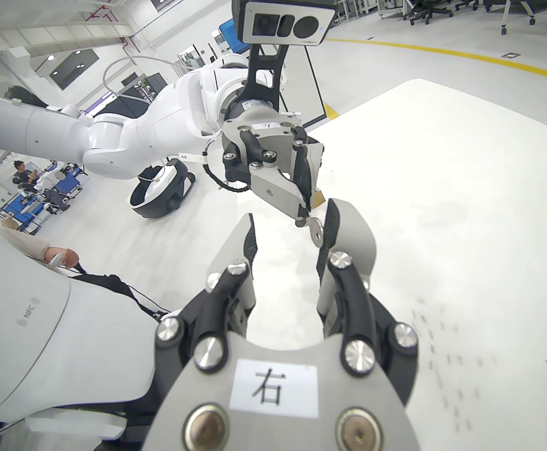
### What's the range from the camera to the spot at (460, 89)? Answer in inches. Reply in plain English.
The depth of the spot at (460, 89) is 63.3 in.

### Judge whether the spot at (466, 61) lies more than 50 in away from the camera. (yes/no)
Yes.

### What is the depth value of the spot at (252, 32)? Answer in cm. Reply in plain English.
The depth of the spot at (252, 32) is 13.4 cm.

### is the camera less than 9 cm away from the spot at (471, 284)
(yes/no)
No.

